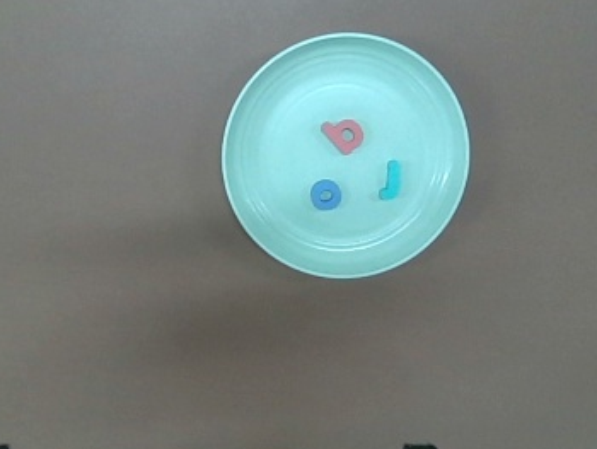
Q1. distance from camera to point (x=34, y=77)? Round it. Tell me briefly.
A1. Depth: 53 centimeters.

Q2. I'm wondering how far point (x=11, y=9) is from point (x=282, y=233). Round it. Answer in a sentence.
A2. I'd say 29 centimeters.

Q3. Give an estimate of the distance between point (x=224, y=26) and point (x=34, y=77). Round it. Tell me briefly.
A3. About 16 centimeters apart.

Q4. How far into the scene is point (x=11, y=9), counting from the camera? Round it. Tell me briefly.
A4. Roughly 51 centimeters.

Q5. Now find how far point (x=394, y=443) is from point (x=538, y=374). Round it. Tell me briefly.
A5. Around 14 centimeters, point to point.

Q6. what depth is point (x=393, y=17) at
Round it. Answer in a sentence.
A6. It's 53 centimeters away.

Q7. Pick the farther one: point (x=224, y=26) or point (x=538, y=374). Answer in a sentence.
A7. I think point (x=538, y=374).

Q8. Could you estimate how far point (x=394, y=443) is from the camera? Round it. Answer in a sentence.
A8. The camera is 62 centimeters from point (x=394, y=443).

